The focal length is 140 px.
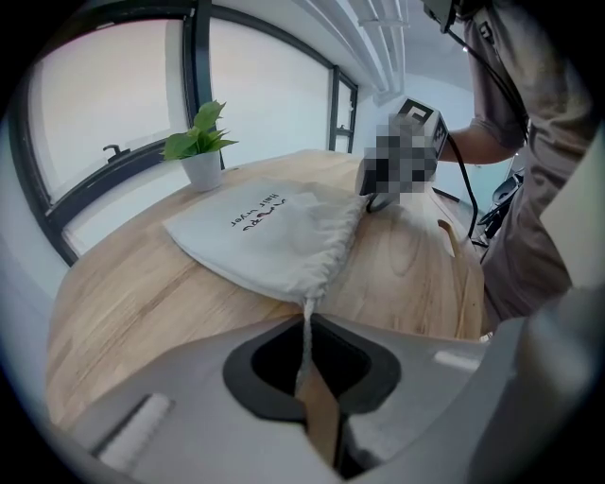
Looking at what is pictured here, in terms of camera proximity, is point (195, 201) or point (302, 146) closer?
point (195, 201)

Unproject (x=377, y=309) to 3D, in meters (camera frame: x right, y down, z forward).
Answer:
(0.067, 0.060, 0.115)

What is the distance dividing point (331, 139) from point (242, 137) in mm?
1469

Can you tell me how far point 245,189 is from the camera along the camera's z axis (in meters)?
0.288

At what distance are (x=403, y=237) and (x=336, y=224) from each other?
4.24 inches

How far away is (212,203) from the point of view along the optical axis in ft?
0.802

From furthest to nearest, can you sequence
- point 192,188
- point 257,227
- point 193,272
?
point 192,188, point 257,227, point 193,272

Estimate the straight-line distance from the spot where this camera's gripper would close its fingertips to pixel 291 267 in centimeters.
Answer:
4.9

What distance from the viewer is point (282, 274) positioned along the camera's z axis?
138 mm

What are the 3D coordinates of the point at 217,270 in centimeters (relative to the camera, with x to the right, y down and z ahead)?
(-9.8, 3.1, 14.6)

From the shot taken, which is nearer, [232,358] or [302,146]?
[232,358]

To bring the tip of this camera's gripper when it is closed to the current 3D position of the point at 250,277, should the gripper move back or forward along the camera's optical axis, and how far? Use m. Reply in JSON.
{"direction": "forward", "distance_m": 0.028}

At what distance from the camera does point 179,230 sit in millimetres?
185

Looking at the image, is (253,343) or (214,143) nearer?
(253,343)

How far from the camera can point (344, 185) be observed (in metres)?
0.344

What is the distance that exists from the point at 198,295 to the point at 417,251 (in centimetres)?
27.3

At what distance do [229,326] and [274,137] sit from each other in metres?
1.348

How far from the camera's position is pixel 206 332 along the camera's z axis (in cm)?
9.7

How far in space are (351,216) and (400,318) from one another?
147 mm

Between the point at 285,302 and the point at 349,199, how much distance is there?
201 mm

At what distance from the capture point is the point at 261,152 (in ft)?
3.238

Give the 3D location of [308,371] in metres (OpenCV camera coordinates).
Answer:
(0.004, 0.108, 0.095)

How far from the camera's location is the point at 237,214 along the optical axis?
0.215m

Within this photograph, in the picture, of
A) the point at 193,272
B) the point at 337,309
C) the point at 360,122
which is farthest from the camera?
the point at 360,122

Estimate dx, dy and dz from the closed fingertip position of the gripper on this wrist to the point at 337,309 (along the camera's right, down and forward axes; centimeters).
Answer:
(2.1, 0.4, 0.7)

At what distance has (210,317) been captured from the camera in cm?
10.7

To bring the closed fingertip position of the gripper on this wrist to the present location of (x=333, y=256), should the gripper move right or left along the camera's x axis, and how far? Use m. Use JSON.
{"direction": "right", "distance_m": 0.023}
